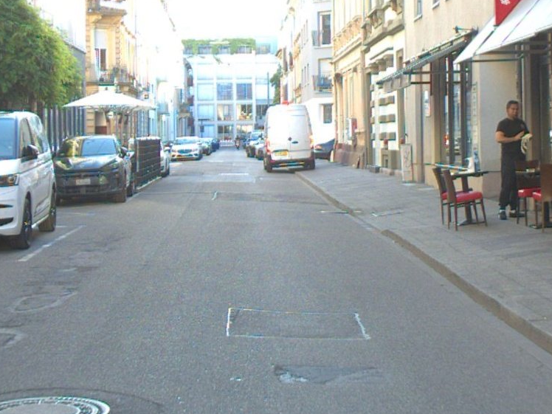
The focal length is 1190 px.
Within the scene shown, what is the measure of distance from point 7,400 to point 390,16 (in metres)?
30.3

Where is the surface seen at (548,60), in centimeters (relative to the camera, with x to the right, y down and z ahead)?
(443, -227, 1923)

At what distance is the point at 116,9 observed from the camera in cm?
7047

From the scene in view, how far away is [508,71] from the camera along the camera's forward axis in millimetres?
23010

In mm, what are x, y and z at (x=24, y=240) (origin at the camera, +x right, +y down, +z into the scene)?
(-3468, 444, 16481)

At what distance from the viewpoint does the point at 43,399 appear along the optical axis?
7.06 meters

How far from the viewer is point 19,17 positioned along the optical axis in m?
32.8

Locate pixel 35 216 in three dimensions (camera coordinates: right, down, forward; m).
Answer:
(-3.49, 0.12, 17.33)

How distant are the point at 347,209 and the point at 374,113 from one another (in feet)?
49.6

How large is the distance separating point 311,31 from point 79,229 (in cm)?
5352

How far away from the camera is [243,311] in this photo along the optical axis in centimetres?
1062

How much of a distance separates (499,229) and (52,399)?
10723mm

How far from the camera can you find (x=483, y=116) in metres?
23.1

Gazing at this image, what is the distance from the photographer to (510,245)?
48.5 ft

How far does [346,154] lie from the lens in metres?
52.1

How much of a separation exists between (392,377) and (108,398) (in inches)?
72.0

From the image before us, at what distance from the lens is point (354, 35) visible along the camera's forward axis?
4856 centimetres
